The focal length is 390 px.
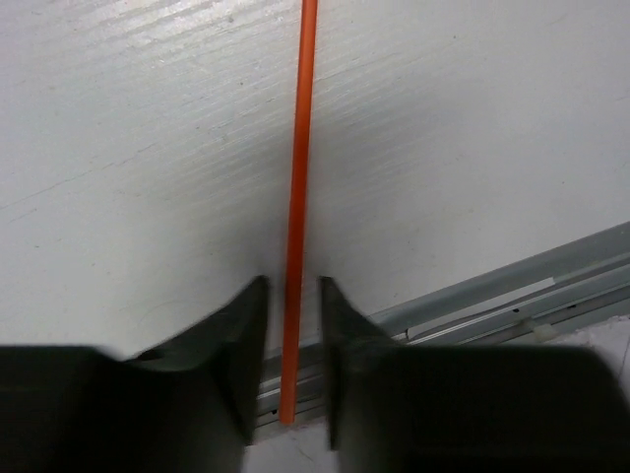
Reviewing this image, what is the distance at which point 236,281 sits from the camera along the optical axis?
0.15 meters

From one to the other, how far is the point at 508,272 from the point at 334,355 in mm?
117

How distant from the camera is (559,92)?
0.13 metres

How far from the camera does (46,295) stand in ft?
0.47

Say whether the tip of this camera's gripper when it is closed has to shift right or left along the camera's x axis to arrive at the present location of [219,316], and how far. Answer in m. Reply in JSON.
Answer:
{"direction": "left", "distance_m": 0.018}

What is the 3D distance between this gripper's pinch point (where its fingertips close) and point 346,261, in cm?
2.2

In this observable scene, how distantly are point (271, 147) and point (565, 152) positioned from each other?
108 mm

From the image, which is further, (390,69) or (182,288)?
(182,288)

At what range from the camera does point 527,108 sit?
0.13 m

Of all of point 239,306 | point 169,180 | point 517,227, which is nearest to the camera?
point 239,306

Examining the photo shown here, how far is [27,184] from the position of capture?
0.419ft

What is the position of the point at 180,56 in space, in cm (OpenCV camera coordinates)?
(-3.9, -5.6, 11.7)

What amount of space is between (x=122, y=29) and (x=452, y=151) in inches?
4.46

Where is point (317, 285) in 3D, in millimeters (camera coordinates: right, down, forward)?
(4, 18, 154)

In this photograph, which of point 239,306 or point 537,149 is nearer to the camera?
point 239,306

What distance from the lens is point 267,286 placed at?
0.14m

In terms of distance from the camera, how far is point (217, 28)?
0.12 metres

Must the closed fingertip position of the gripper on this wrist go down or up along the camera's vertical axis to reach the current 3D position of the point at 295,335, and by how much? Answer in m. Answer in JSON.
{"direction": "down", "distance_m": 0.022}

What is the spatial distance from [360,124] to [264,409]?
132 millimetres

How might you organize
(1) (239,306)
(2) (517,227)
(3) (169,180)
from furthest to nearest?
(2) (517,227)
(3) (169,180)
(1) (239,306)

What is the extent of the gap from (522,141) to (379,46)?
6.3 cm

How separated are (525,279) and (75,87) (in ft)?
0.60

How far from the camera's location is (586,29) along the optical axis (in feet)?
0.41

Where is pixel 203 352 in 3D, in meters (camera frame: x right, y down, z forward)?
(-0.020, 0.022, 0.076)

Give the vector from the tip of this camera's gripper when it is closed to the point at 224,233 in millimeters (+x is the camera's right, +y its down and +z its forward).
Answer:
(-25, -19, -8)

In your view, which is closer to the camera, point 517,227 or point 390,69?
point 390,69

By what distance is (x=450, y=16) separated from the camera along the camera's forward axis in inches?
4.72
